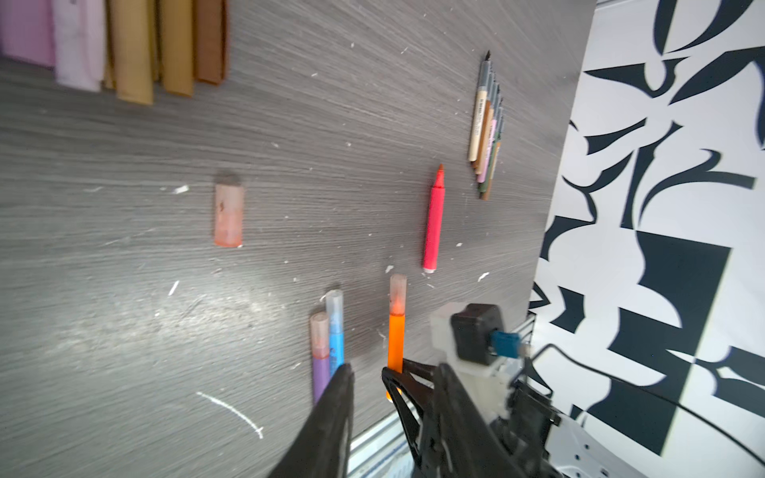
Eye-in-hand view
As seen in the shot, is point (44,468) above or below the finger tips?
below

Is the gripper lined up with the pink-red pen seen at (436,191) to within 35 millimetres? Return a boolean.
false

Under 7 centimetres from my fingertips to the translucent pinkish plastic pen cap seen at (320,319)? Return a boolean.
false

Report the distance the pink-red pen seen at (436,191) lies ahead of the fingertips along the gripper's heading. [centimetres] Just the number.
22.8

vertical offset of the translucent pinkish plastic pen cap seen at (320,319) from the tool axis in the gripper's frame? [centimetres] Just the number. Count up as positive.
-8.3

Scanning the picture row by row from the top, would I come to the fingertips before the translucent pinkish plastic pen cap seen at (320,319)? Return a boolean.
false

